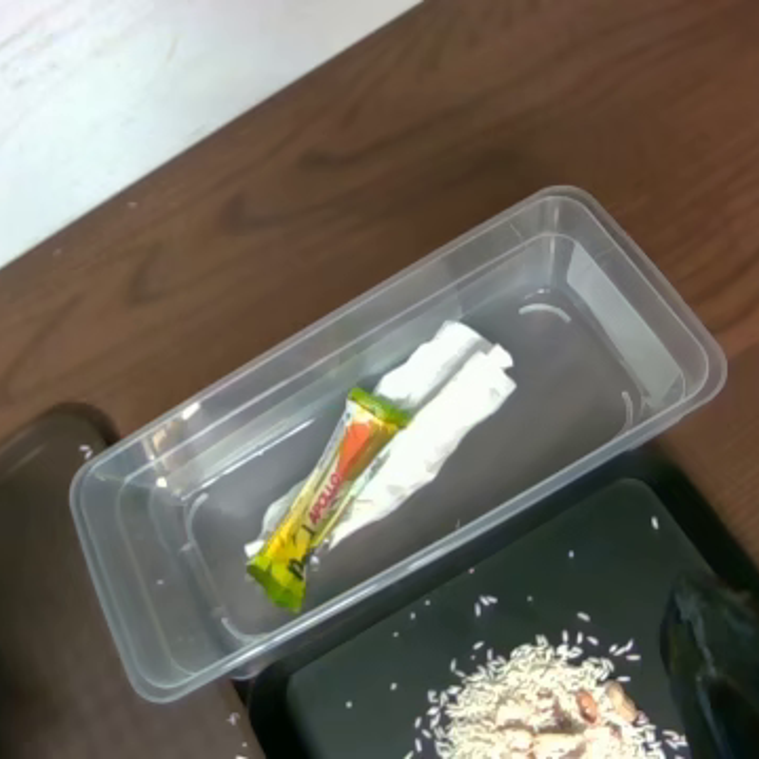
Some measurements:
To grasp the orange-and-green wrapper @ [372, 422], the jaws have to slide right.
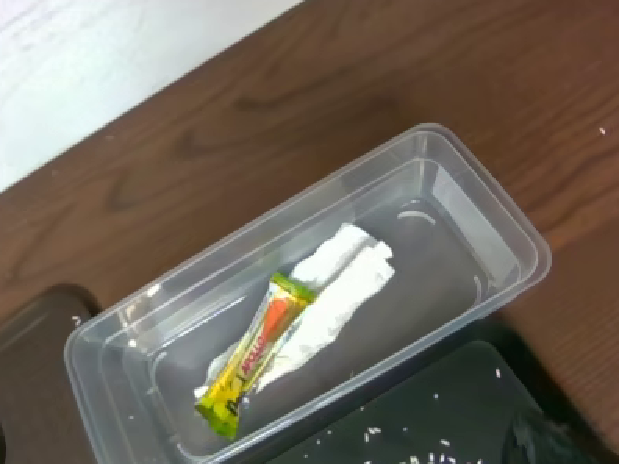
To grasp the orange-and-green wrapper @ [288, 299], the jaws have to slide right.
